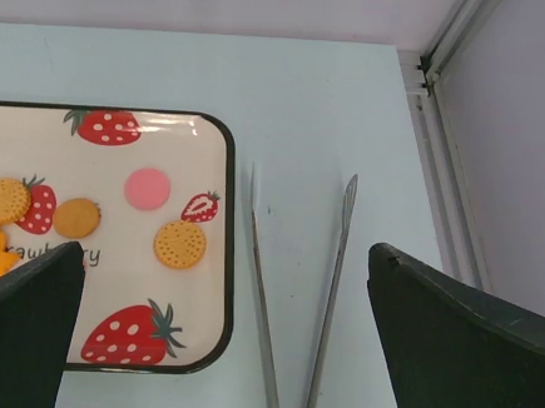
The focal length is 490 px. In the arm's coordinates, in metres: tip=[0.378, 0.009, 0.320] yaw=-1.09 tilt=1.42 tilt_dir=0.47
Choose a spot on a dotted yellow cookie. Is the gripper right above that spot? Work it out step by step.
Dotted yellow cookie: at (181, 239)
Where the gripper would land: (200, 399)
Error right in the picture ≈ -0.022 m
Error up in the picture ≈ 0.138 m
Picture right, in the arm's axes = (cos(yaw), sin(yaw)) = (cos(-1.09), sin(-1.09)) = (0.462, -0.887)
Picture up, in the arm's axes = (-sin(yaw), cos(yaw)) = (0.887, 0.462)
Move = error right × picture right + error up × picture up = -0.022 × (0.462, -0.887) + 0.138 × (0.887, 0.462) = (0.112, 0.083) m
New position = tip + move = (0.378, 0.009) + (0.112, 0.083) = (0.490, 0.092) m
Length of the move = √(0.112² + 0.083²) = 0.139 m
Lined up (within 0.02 m)? 0.139 ≥ 0.02, so no
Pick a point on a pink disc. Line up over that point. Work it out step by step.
Pink disc: at (148, 188)
Where the gripper would land: (200, 399)
Error right in the picture ≈ -0.057 m
Error up in the picture ≈ 0.194 m
Picture right, in the arm's axes = (cos(yaw), sin(yaw)) = (cos(-1.09), sin(-1.09)) = (0.462, -0.887)
Picture up, in the arm's axes = (-sin(yaw), cos(yaw)) = (0.887, 0.462)
Move = error right × picture right + error up × picture up = -0.057 × (0.462, -0.887) + 0.194 × (0.887, 0.462) = (0.146, 0.140) m
New position = tip + move = (0.378, 0.009) + (0.146, 0.140) = (0.524, 0.149) m
Length of the move = √(0.146² + 0.140²) = 0.202 m
Lined up to begin with (within 0.02 m)? 0.202 ≥ 0.02, so no
